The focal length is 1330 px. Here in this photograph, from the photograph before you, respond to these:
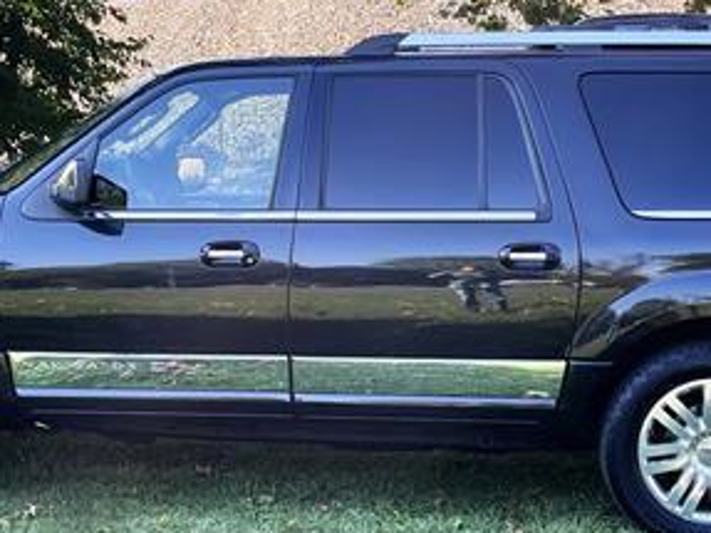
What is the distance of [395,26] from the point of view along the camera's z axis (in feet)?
106

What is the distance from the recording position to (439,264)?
5085mm

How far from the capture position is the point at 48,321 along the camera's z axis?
207 inches

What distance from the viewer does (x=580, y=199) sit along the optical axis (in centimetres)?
510

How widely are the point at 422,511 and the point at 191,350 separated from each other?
3.76ft

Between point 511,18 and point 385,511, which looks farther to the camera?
point 511,18

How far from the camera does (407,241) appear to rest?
5.11 meters

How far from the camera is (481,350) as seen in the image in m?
5.10

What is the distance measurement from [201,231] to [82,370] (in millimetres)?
735

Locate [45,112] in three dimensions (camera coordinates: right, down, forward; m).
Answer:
(-3.13, -1.55, 13.46)

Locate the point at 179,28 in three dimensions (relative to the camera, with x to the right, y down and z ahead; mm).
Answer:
(-4757, -6420, 36120)

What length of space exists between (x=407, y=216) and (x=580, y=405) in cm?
98

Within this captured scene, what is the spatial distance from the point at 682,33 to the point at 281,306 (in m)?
1.93

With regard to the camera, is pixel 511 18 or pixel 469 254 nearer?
pixel 469 254

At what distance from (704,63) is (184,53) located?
29.9 m

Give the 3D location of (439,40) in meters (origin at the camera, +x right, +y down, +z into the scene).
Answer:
(0.34, -0.91, 5.45)

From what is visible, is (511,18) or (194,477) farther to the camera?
(511,18)

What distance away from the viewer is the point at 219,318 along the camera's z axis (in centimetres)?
518

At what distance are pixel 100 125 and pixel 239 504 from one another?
164cm

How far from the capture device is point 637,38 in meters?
5.32

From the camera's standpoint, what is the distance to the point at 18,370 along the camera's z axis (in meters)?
5.29
